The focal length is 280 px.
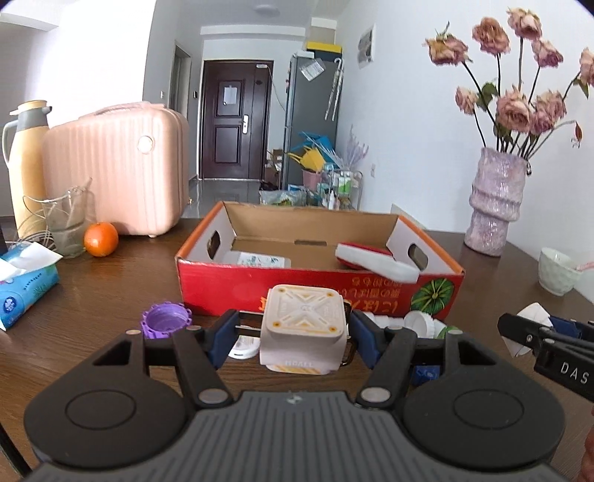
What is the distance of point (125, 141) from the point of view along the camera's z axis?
15.20 inches

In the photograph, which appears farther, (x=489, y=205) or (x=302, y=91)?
(x=302, y=91)

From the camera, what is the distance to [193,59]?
3343mm

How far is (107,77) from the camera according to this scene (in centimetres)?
191.0

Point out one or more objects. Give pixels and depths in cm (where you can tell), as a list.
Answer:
- beige square box (303, 328): 12.4 cm
- brown table (123, 282): 34.3 cm
- red cardboard box (320, 281)
- purple cap (165, 320): 27.5 cm

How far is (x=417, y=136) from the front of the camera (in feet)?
4.205

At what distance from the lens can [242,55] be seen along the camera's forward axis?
380.9 centimetres

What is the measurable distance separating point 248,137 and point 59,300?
184.07 inches

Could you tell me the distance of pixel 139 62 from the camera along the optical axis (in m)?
1.927

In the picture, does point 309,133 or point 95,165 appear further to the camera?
point 309,133

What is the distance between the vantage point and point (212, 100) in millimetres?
4149

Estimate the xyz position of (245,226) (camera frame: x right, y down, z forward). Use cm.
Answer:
(-9.0, -3.8, 50.0)

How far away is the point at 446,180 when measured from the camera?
1.054 meters

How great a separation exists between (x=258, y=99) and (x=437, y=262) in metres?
4.710

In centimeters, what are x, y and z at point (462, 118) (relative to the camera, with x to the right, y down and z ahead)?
(68.4, -53.0, 90.0)

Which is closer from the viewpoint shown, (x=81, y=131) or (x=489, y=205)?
(x=81, y=131)

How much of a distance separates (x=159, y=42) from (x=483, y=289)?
334.9 centimetres

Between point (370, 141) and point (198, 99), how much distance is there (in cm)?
346.8
